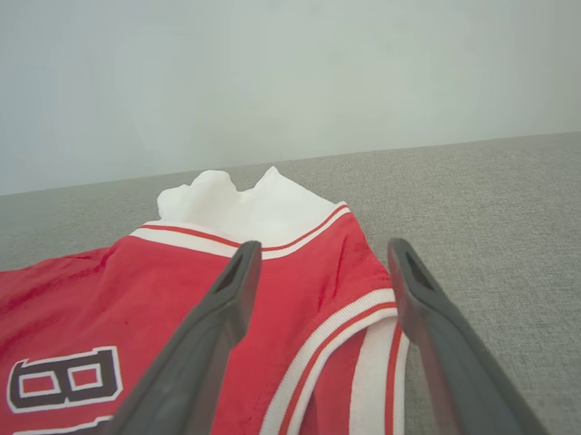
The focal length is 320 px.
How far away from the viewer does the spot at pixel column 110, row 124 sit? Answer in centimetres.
roughly 60.2 centimeters
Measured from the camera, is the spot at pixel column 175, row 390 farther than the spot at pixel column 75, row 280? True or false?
false
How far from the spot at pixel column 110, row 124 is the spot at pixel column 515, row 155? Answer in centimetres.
roughly 62.1 centimeters
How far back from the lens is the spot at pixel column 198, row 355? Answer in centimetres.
roughly 6.9 centimeters
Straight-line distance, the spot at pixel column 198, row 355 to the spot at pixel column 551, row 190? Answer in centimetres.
roughly 27.0 centimeters
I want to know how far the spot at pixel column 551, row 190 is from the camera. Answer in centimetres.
roughly 21.8 centimeters
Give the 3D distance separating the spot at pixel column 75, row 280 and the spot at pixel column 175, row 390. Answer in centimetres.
roughly 20.4 centimeters
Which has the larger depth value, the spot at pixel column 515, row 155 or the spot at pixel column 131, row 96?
the spot at pixel column 131, row 96
